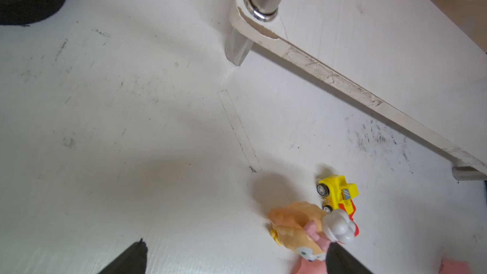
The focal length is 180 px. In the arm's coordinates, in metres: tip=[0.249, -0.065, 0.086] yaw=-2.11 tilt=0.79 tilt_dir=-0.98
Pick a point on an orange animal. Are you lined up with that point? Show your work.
Orange animal: at (295, 229)
Going straight down, the gripper lands at: (202, 228)
Gap right in the picture ≈ 0.062 m
Gap up in the picture ≈ 0.001 m
Picture right, in the arm's axes = (cos(yaw), sin(yaw)) = (cos(-2.11), sin(-2.11)) = (-0.513, -0.858)
Picture up, in the arm's axes = (-sin(yaw), cos(yaw)) = (0.858, -0.513)
Move = gap right × picture right + gap up × picture up = 0.062 × (-0.513, -0.858) + 0.001 × (0.858, -0.513) = (-0.031, -0.054) m
New position = tip + move = (0.249, -0.065) + (-0.031, -0.054) = (0.218, -0.119) m
Distance to move = √((-0.031)² + (-0.054)²) = 0.062 m
Lined up (within 0.02 m)? 0.062 ≥ 0.02, so no
